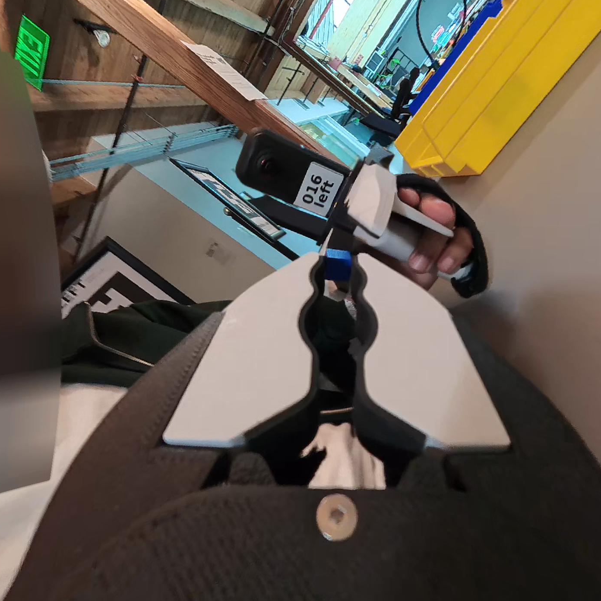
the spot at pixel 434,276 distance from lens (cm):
25.6
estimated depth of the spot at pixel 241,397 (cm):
7.6
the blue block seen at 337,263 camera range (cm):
13.7
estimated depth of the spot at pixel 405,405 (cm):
7.1
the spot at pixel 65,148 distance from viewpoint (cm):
397.9
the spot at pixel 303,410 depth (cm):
7.3
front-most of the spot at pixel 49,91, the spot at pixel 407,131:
spot at pixel 407,131
